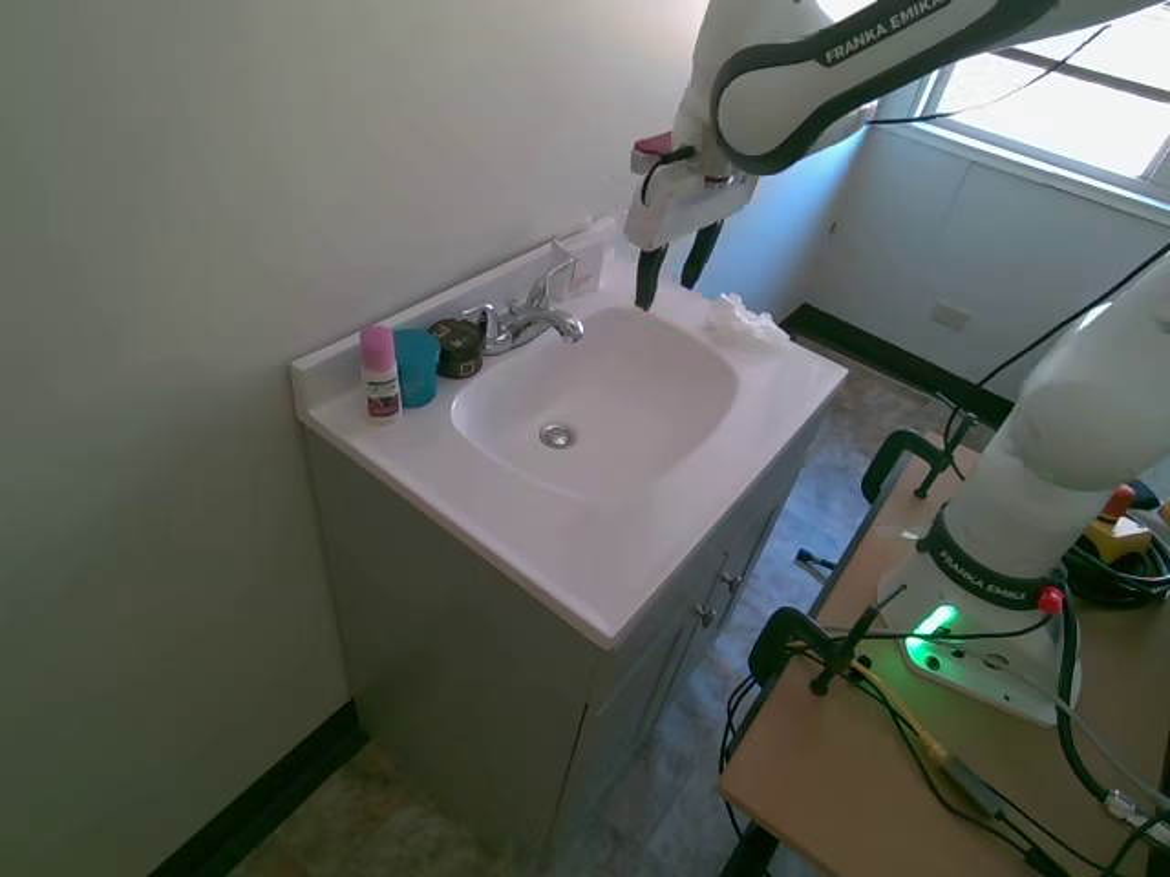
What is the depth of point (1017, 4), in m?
0.471
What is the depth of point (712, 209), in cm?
79.0
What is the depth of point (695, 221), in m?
0.779
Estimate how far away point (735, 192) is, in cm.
81.0
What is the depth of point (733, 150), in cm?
60.5
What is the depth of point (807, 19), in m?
0.623
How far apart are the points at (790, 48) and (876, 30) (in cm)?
6.4
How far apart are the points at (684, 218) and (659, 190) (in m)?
0.064
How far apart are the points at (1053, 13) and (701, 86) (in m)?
0.293
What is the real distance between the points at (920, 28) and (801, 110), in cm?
9.3
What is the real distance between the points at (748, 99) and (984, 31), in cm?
16.5
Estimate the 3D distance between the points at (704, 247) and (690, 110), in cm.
18.3
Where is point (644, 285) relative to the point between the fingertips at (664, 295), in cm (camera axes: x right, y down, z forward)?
-2.9, 0.0, -5.4
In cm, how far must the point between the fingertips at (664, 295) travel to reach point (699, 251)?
6.6
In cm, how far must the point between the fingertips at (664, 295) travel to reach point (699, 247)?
6.9
